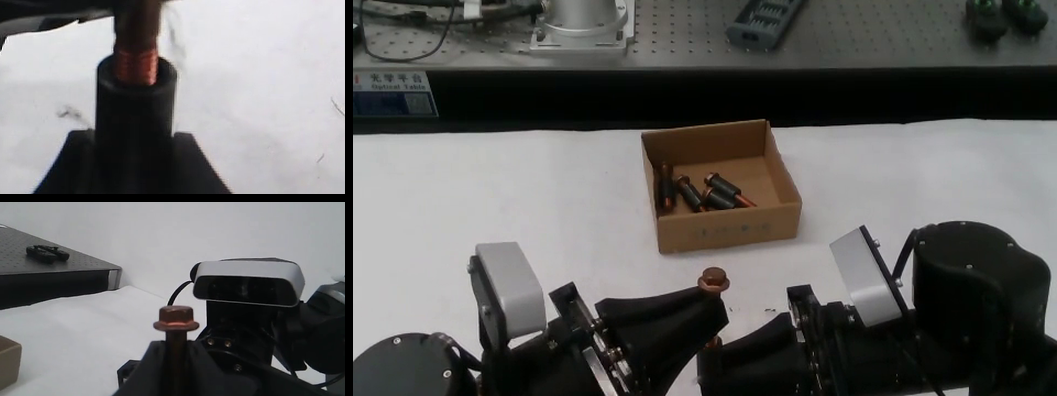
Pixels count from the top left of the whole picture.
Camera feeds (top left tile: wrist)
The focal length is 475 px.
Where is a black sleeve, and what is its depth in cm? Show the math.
Location: (136, 135)
Endpoints: (95, 132), (171, 136)
Size in the image = √((171 − 95)² + (136 − 132)²) = 76 px
Real size ≈ 1.7 cm
Depth = focal length × real size / size in the image = 475 × 1.7 / 76 = 10.6 cm
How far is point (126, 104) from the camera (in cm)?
9.8
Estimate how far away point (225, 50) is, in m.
0.359
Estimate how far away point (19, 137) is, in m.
0.335
